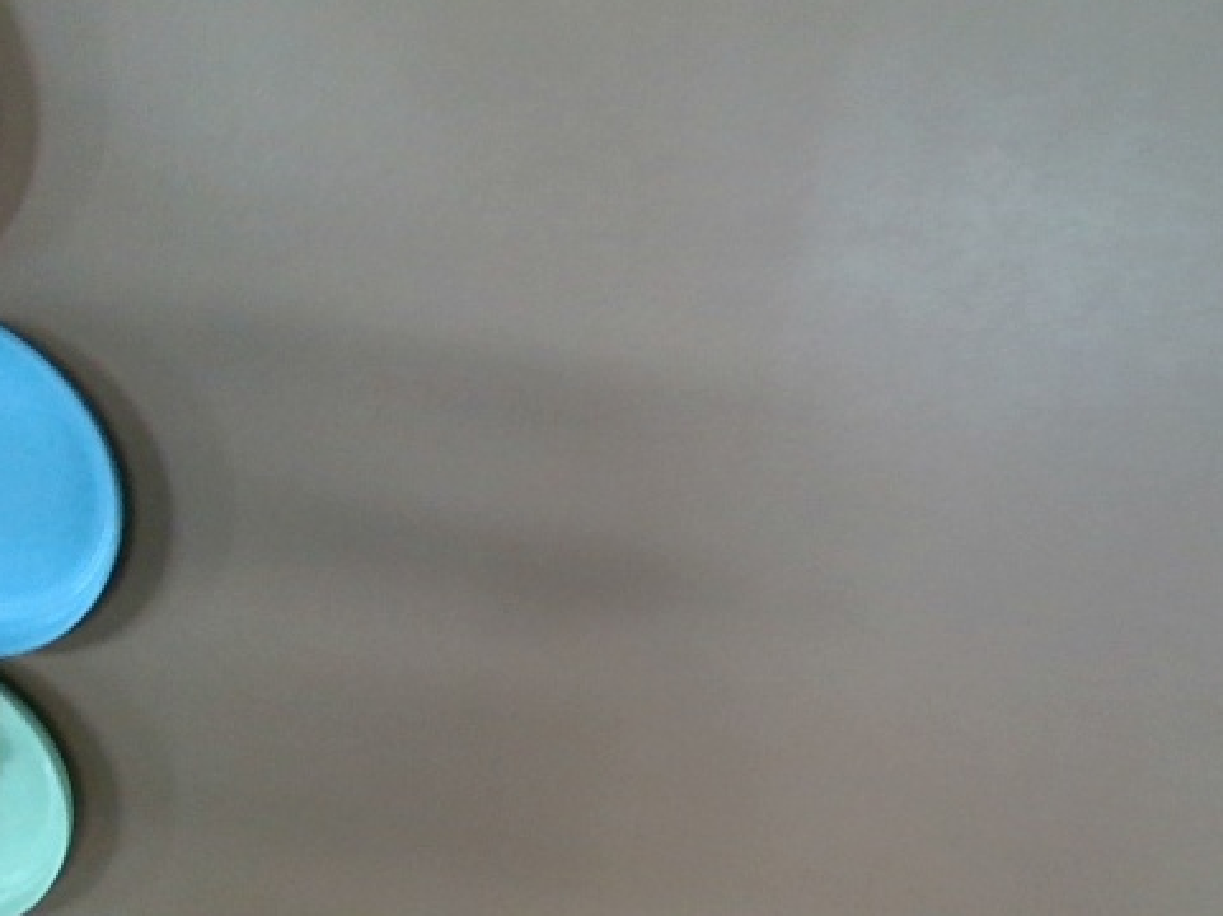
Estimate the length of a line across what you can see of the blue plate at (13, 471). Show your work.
Actual size ≈ 18.1 cm
Edge pixels: (15, 337), (15, 652)
Size in pixels = 652 - 337 = 315 px
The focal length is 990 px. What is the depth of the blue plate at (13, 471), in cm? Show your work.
Distance = focal length * actual size / size in pixels = 990 * 18.1 / 315 = 56.9 cm
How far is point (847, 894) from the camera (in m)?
0.602
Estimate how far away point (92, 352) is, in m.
0.543
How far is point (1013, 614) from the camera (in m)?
0.546
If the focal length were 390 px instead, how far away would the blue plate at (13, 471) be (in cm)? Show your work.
Distance = focal length * actual size / size in pixels = 390 * 18.1 / 315 = 22.4 cm
